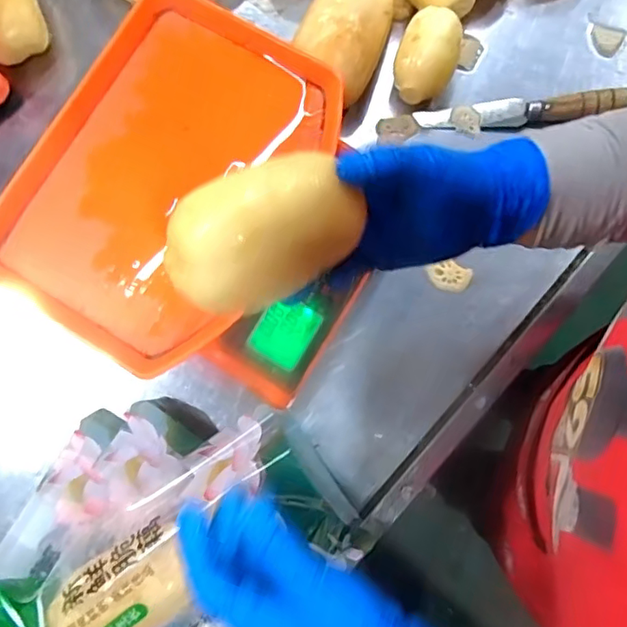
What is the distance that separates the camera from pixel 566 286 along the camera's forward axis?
494mm

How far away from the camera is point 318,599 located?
0.937 ft

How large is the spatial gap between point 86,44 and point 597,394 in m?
0.628

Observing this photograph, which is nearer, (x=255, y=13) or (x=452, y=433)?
(x=452, y=433)

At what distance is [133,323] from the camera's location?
428mm

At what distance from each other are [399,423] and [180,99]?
0.353 metres

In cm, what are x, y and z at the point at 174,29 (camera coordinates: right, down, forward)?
(-11.8, -24.0, 45.9)

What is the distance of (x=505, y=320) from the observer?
52.5 centimetres

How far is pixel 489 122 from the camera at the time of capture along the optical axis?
0.547 m

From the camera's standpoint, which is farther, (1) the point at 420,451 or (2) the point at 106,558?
(1) the point at 420,451

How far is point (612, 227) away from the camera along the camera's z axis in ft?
1.101

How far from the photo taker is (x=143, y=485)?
486 mm

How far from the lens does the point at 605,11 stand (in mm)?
563

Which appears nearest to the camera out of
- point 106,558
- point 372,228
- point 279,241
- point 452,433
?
point 279,241

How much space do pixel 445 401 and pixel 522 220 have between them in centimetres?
24.2

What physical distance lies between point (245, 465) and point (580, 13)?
562 millimetres

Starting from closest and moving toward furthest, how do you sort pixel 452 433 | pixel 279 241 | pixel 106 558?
1. pixel 279 241
2. pixel 106 558
3. pixel 452 433

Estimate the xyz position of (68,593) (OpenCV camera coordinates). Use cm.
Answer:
(-18.6, 21.3, 41.6)

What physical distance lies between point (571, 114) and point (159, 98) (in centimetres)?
38.9

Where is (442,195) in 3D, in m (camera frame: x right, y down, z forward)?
(0.075, -0.069, 0.315)

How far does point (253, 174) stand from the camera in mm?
270

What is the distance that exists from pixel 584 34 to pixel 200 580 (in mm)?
612

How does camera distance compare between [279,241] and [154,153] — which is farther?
[154,153]
